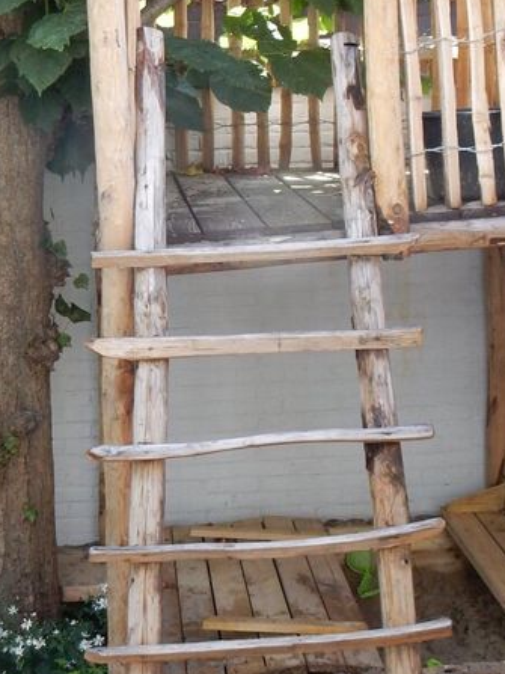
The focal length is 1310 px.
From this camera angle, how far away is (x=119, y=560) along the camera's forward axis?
3.22 m

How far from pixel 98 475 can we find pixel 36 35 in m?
2.18

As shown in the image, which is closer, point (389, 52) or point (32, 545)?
point (389, 52)

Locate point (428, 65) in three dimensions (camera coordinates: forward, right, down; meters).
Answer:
(5.67, 0.78, -1.19)

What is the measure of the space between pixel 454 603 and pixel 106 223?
2.26 meters

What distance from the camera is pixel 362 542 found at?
325 cm

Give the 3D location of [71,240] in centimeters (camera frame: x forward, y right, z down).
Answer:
(525, -72, -39)

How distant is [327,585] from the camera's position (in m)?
4.86

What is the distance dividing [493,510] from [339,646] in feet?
7.52

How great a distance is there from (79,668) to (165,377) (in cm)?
141

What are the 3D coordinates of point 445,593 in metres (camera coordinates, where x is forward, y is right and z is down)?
(5.12, 0.74, 0.98)

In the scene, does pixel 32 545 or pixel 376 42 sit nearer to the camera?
pixel 376 42

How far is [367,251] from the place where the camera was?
3.43 metres

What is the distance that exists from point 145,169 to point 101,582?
1946mm

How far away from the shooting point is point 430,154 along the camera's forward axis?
3.93 metres

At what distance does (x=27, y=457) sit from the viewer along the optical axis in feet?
15.4

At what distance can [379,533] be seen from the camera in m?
3.26

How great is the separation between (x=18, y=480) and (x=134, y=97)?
5.28 ft

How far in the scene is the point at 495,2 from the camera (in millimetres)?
3705

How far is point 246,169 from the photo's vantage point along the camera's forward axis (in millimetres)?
5525
